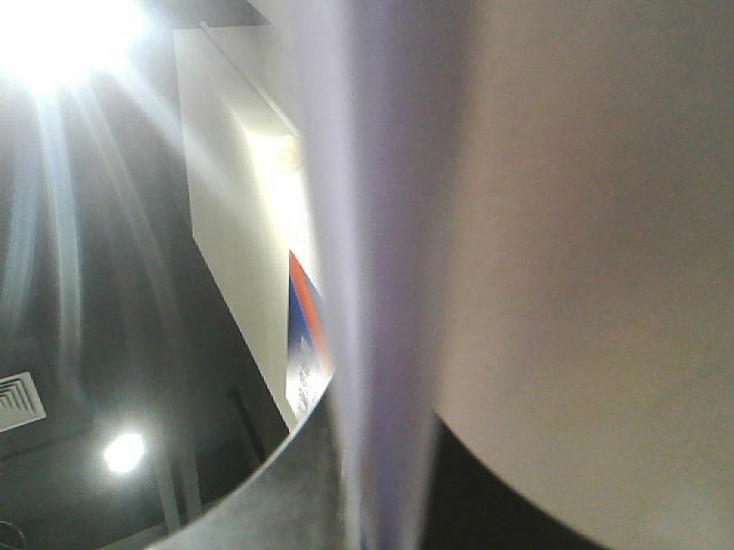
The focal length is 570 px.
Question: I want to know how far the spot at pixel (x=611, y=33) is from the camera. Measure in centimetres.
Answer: 22.8 cm from the camera.

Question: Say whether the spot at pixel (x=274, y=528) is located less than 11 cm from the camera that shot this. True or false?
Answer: true

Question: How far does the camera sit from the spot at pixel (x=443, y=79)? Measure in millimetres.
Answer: Looks like 247 mm.

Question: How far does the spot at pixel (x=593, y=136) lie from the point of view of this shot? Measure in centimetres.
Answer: Close to 25.3 cm.

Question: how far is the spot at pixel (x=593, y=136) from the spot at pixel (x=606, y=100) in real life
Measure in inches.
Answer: Roughly 0.7 in.

